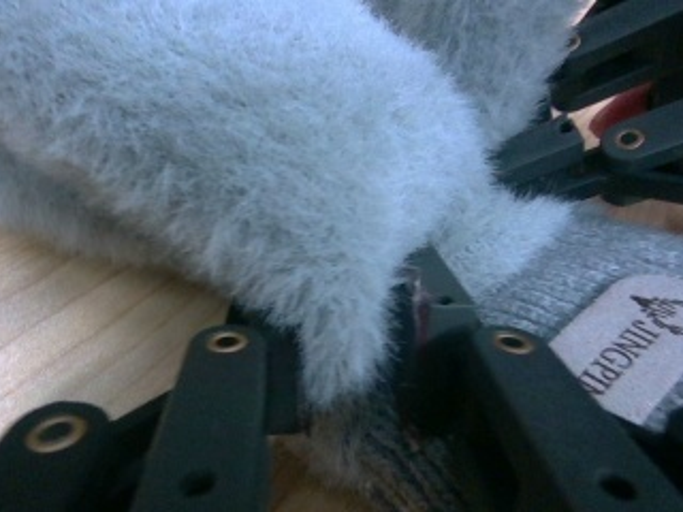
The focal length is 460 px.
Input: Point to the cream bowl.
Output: Can't see any cream bowl
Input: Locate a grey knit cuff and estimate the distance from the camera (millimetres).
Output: <530, 278>, 99 millimetres
